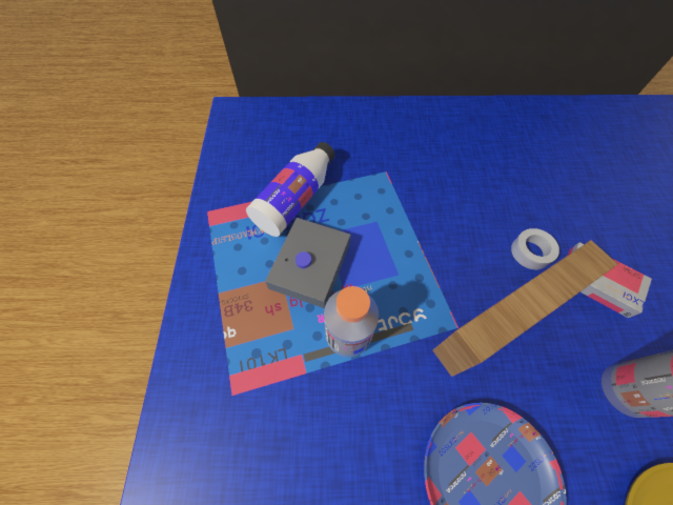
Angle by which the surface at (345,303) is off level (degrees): 0°
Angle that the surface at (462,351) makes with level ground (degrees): 90°
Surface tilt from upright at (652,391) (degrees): 0°
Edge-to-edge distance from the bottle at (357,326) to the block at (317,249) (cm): 1.5 cm
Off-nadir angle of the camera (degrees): 28°
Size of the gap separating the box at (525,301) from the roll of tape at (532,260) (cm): 0.8 cm
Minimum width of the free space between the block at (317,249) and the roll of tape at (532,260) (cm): 21.5 cm
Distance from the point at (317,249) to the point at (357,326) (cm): 13.9 cm
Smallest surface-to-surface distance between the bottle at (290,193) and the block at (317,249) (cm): 0.5 cm
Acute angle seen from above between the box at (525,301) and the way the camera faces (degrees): 58°
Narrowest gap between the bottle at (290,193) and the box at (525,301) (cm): 23.2 cm
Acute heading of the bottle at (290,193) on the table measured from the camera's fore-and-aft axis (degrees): 32°
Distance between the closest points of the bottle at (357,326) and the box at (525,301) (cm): 7.1 cm
